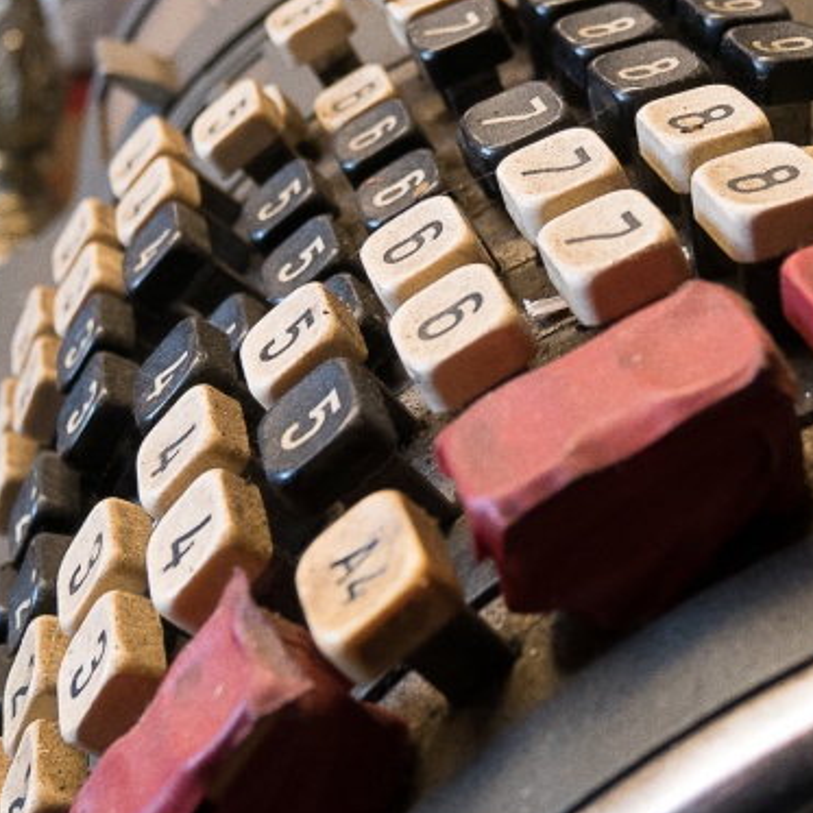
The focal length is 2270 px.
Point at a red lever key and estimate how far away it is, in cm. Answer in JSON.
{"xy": [631, 460], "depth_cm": 20.2}
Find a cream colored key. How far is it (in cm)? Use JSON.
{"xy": [375, 587], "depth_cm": 20.9}
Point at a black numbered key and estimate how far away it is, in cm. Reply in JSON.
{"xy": [338, 443], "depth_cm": 23.1}
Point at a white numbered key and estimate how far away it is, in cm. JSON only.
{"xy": [110, 670], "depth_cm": 23.1}
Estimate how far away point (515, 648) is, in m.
0.22
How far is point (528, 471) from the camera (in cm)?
20.2
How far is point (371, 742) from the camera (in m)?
0.21
